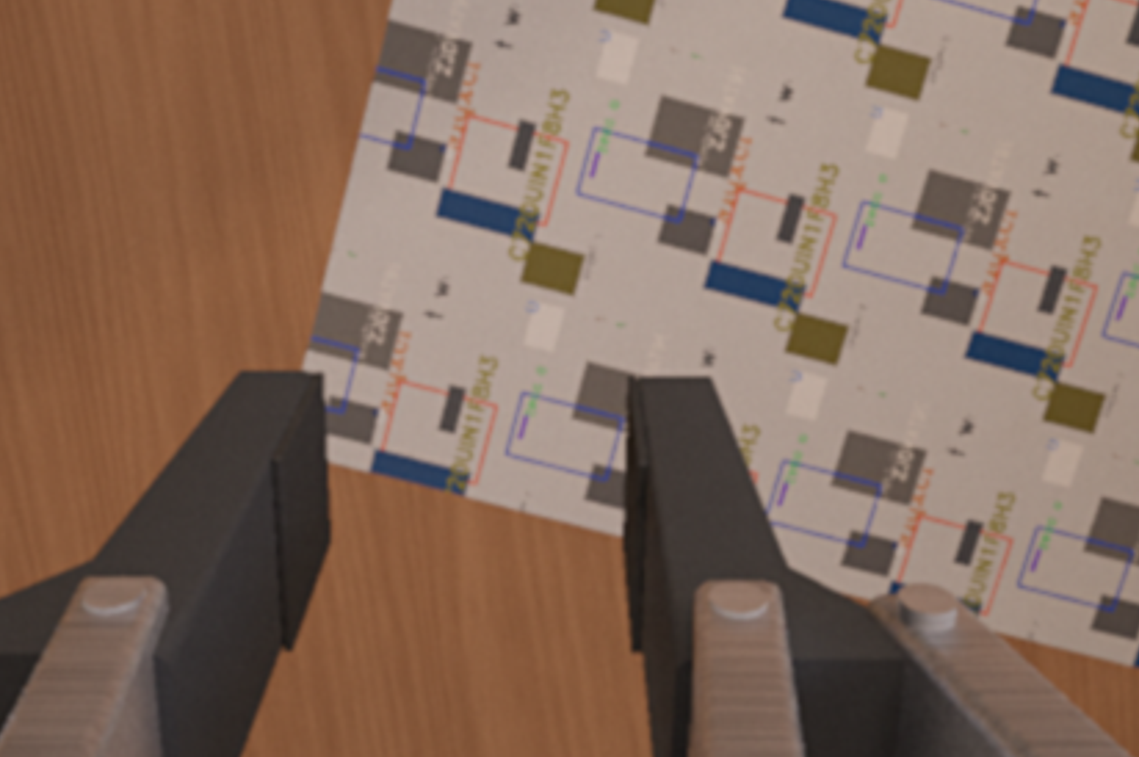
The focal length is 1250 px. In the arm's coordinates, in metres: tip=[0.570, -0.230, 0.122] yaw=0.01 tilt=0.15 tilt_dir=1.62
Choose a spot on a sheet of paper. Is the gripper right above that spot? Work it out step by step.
Sheet of paper: pixel (827, 214)
Spot straight below the gripper: (532, 234)
Offset right in the picture ≈ 0.087 m
Offset up in the picture ≈ 0.007 m
Picture right, in the arm's axes = (cos(yaw), sin(yaw)) = (cos(0.01), sin(0.01)) = (1.000, 0.010)
Picture up, in the arm's axes = (-sin(yaw), cos(yaw)) = (-0.010, 1.000)
Move = offset right · picture right + offset up · picture up = 0.087 · (1.000, 0.010) + 0.007 · (-0.010, 1.000) = (0.087, 0.008) m
New position = tip + move = (0.570, -0.230) + (0.087, 0.008) = (0.657, -0.222) m
Distance to move = √(0.087² + 0.008²) = 0.087 m
Lined up (within 0.02 m)? 0.087 ≥ 0.02, so no
